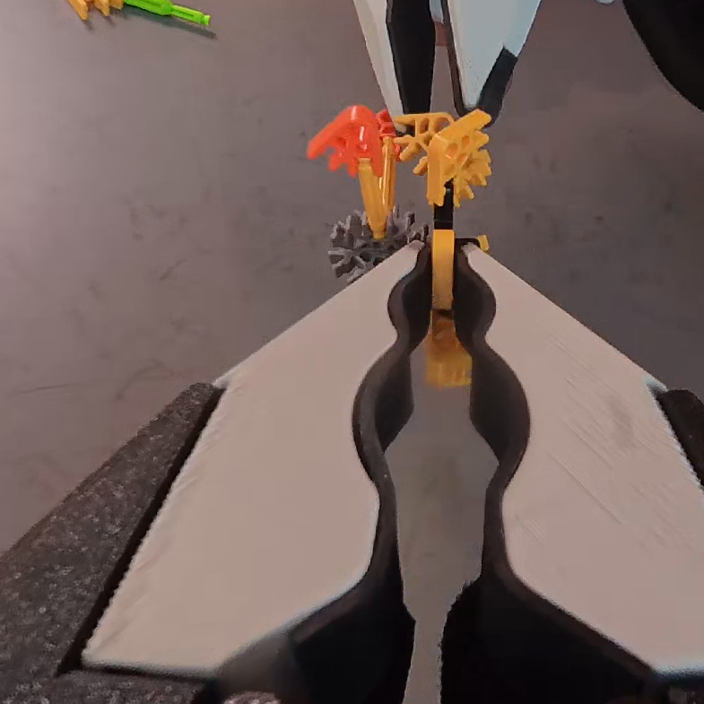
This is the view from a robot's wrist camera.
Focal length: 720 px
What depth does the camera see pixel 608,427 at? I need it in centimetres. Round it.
9 cm from the camera.

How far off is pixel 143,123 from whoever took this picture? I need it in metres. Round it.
That's 0.24 m.

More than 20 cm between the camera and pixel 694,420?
no

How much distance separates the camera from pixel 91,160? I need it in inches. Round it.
I'd estimate 9 in.

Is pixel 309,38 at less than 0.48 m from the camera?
yes

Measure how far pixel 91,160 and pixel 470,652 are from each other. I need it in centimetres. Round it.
About 18 cm.

